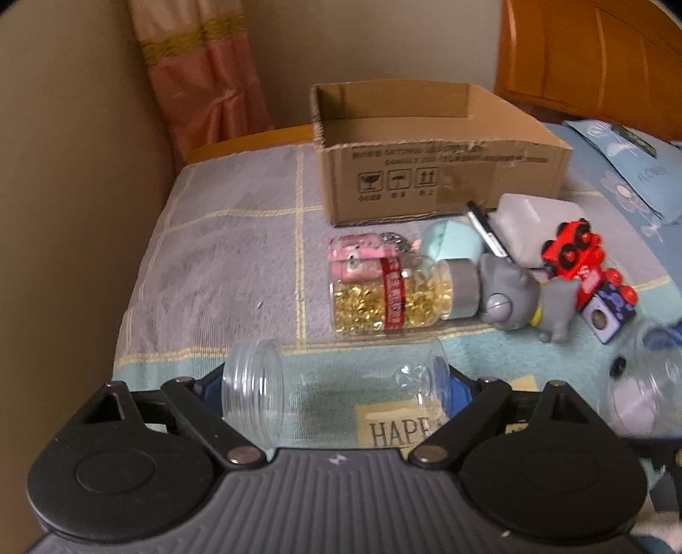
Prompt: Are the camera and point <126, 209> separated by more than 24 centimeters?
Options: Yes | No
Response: Yes

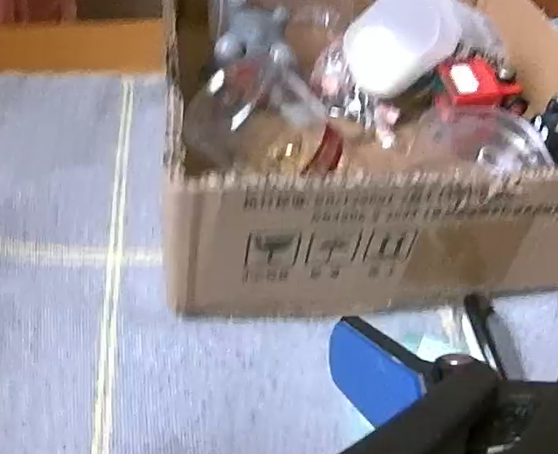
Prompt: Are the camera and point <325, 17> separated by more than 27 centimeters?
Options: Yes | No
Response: Yes

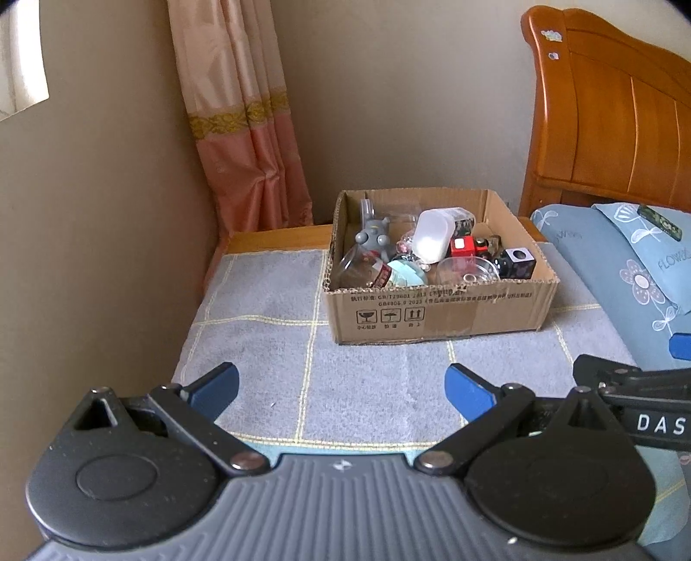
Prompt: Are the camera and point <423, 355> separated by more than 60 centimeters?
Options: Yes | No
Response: No

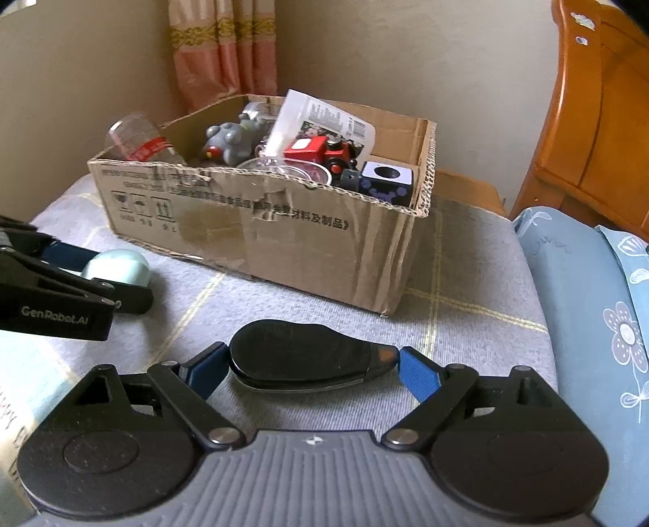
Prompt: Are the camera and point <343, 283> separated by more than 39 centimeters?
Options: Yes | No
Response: No

